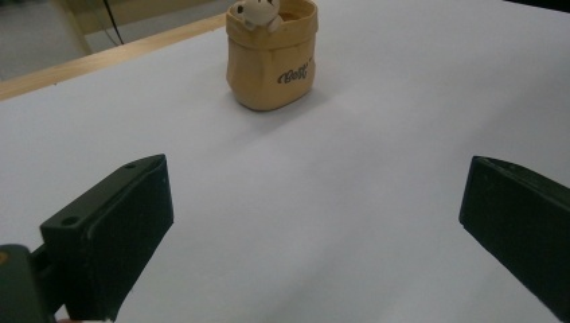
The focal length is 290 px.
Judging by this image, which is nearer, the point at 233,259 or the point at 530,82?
the point at 233,259

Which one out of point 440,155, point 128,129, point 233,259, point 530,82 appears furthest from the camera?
point 530,82

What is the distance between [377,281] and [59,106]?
0.322m

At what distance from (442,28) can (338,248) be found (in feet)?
1.192

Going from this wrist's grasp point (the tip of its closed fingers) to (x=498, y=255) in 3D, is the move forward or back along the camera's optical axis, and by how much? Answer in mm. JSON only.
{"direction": "back", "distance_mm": 31}

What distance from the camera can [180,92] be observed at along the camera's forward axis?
299mm

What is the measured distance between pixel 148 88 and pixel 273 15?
0.168 metres

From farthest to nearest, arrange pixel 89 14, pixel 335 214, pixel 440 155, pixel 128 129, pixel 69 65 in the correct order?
1. pixel 89 14
2. pixel 69 65
3. pixel 128 129
4. pixel 440 155
5. pixel 335 214

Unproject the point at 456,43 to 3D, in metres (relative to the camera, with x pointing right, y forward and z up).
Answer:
(0.214, 0.361, 0.147)

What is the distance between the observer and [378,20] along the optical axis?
16.33 inches

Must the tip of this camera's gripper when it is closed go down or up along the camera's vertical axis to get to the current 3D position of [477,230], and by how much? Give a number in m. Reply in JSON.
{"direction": "down", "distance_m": 0.019}

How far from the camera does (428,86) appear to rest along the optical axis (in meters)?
0.296

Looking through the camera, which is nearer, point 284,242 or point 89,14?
point 284,242

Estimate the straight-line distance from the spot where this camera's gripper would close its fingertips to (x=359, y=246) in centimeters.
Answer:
8.9

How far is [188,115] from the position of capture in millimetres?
271

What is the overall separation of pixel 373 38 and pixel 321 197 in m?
0.269

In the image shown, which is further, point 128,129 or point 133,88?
point 133,88

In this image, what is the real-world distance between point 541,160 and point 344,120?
153mm

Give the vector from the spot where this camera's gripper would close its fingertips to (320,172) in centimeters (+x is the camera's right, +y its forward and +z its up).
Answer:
(1.7, 10.7, -0.6)

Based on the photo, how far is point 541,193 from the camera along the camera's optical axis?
0.226 feet

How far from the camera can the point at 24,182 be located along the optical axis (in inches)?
8.54

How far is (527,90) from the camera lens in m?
0.287

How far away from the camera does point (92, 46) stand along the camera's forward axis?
1.339m

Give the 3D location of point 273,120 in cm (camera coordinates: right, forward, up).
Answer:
(-1.0, 26.3, 3.7)

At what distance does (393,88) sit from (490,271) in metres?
0.190

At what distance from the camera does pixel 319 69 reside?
32.5cm

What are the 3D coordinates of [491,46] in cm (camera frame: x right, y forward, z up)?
(25.2, 35.3, 14.1)
